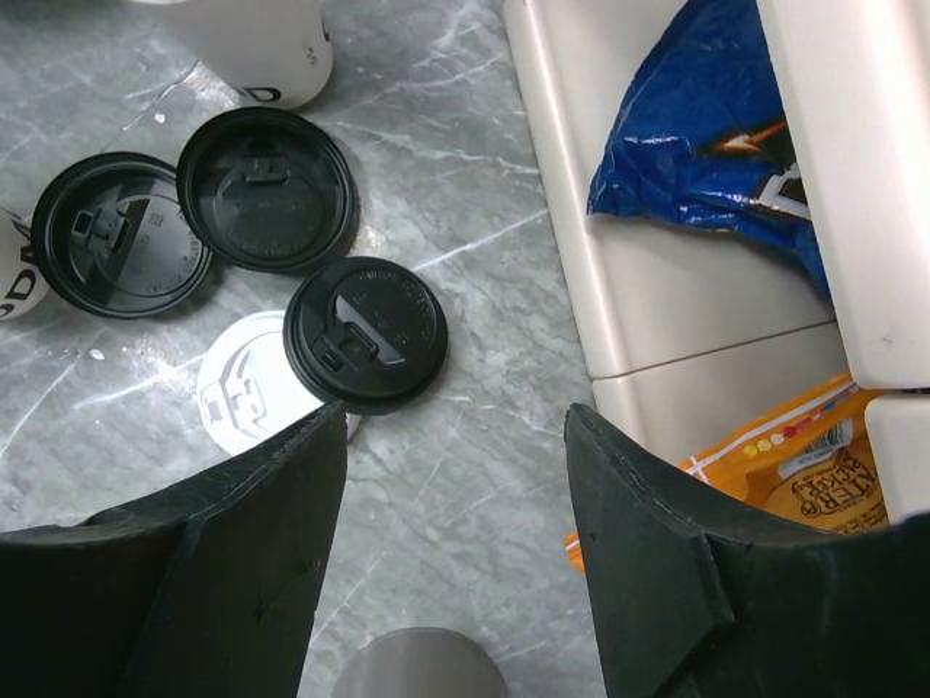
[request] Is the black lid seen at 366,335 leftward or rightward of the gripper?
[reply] left
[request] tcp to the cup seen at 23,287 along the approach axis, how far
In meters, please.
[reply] about 0.133 meters
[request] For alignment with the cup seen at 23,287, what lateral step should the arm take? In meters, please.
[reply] left by 0.236 meters
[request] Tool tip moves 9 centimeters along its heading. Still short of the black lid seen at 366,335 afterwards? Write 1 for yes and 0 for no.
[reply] 1
